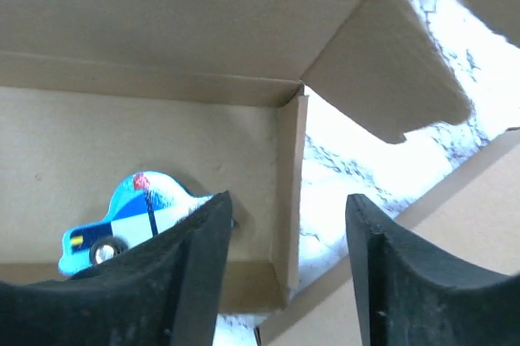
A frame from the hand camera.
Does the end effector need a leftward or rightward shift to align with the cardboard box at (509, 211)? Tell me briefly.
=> Relative to the end effector, the cardboard box at (509, 211) falls on the right.
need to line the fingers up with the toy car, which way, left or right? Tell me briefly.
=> The toy car lies to the gripper's left.
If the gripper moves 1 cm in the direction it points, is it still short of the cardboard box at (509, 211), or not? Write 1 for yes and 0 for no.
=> 1
